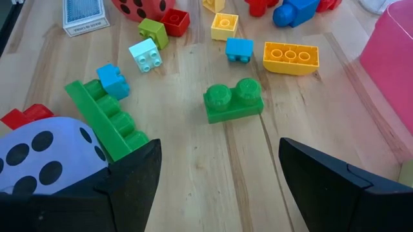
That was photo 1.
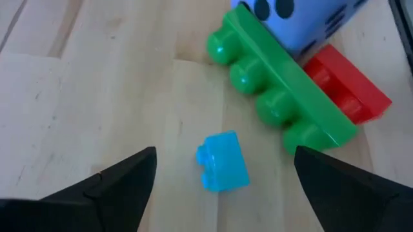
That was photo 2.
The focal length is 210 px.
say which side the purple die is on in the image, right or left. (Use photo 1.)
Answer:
left
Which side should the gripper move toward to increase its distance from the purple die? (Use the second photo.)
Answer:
left
